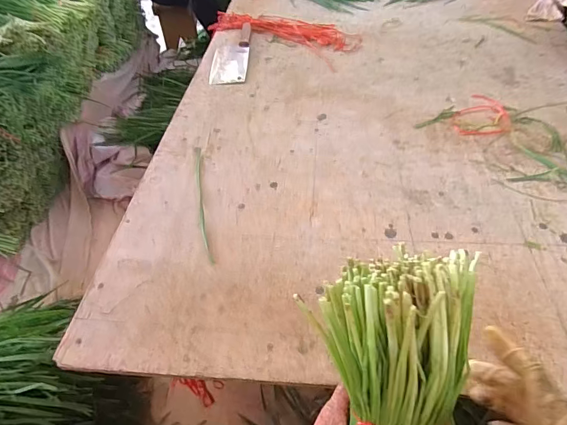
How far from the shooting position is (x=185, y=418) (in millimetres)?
767

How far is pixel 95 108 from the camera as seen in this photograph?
4.252 feet

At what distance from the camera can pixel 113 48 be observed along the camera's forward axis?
138.1 cm

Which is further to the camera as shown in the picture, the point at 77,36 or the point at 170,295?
the point at 77,36

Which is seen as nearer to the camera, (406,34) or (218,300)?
(218,300)

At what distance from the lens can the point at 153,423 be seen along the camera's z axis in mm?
770

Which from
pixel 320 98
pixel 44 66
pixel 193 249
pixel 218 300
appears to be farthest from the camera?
pixel 44 66

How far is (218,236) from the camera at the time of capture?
0.585 meters

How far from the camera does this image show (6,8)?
1131 millimetres

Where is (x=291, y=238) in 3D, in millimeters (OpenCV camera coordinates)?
(12, 39, 574)

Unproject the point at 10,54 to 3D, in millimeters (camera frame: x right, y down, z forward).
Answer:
(-715, -414, 1006)

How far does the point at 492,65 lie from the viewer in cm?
86.4

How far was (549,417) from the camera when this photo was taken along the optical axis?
0.272 m

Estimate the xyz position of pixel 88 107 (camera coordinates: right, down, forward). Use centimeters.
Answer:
(-64.5, -34.5, 126.8)

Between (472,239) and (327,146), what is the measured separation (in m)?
0.297

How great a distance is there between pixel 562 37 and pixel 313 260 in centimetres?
86.3

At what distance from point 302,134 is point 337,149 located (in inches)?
3.22

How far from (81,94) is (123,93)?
0.230 m

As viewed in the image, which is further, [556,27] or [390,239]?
[556,27]

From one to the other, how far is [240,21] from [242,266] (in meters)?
0.823

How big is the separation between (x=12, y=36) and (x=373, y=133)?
0.979m

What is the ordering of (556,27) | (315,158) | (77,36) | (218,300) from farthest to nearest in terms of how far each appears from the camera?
(77,36), (556,27), (315,158), (218,300)

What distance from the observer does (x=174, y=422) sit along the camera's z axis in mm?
767
